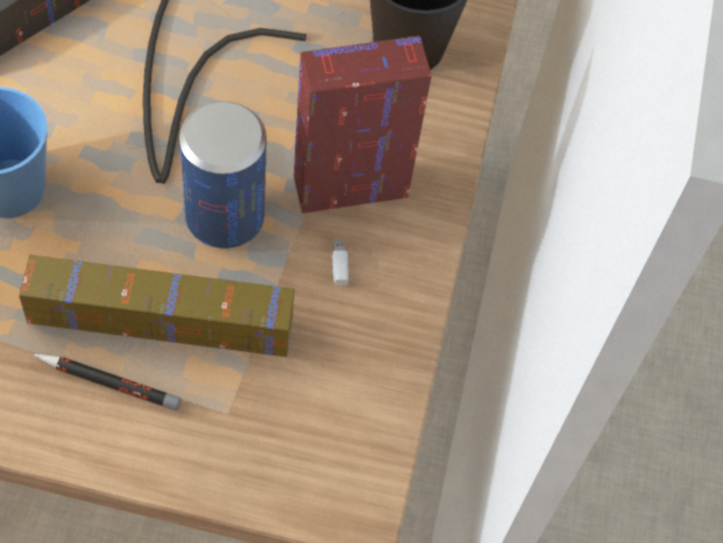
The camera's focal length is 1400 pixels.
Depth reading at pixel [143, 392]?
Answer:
The depth is 107.5 cm.
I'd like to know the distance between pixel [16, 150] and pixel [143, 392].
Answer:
Around 24.6 cm.
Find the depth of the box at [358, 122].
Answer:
The box at [358, 122] sits about 107.4 cm away.
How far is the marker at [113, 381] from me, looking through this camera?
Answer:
Roughly 107.7 cm.
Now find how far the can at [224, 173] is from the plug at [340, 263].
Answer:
Around 14.2 cm.
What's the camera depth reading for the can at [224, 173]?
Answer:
Its depth is about 105.0 cm.
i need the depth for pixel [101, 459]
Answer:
Depth: 105.8 cm.
